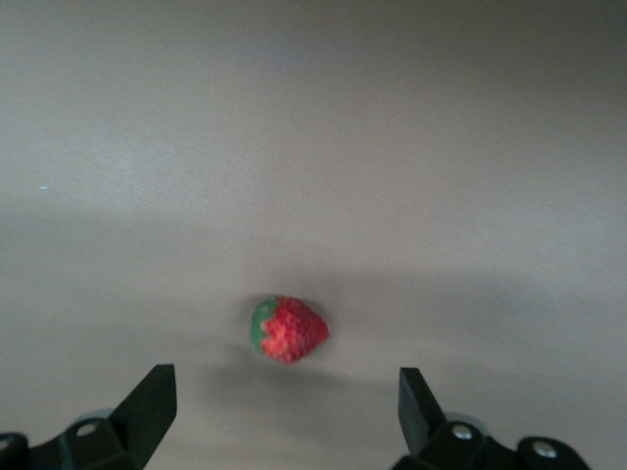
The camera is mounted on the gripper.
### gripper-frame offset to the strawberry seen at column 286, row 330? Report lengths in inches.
Left 0.1 in, up 0.5 in and forward 0.8 in

